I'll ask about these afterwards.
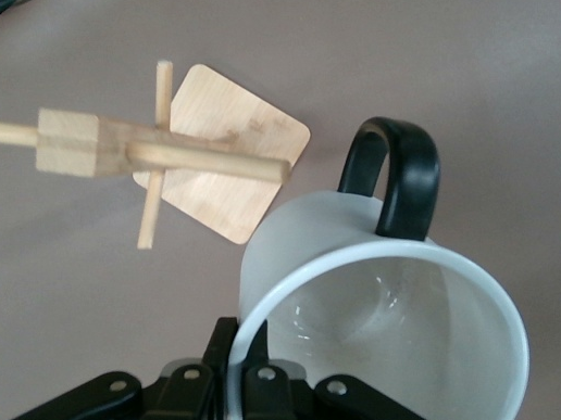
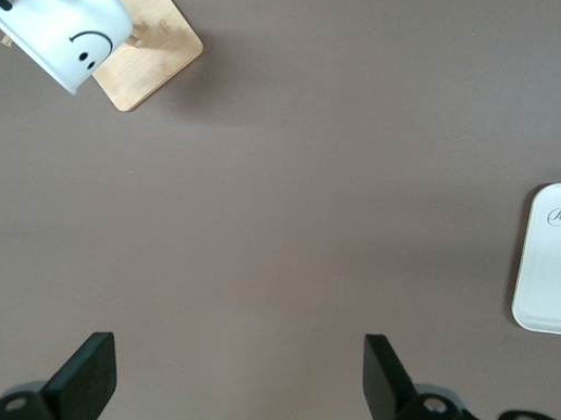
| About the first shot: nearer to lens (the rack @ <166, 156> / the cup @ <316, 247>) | The cup |
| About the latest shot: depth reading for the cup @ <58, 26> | 0.324 metres |
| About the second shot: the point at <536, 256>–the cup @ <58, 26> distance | 0.659 metres |
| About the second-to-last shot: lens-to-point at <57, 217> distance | 0.519 metres |
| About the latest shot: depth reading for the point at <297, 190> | 0.632 metres |
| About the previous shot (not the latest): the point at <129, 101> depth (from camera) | 0.499 metres |
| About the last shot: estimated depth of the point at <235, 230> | 0.648 metres |
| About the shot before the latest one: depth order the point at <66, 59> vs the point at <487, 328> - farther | The point at <66, 59> |
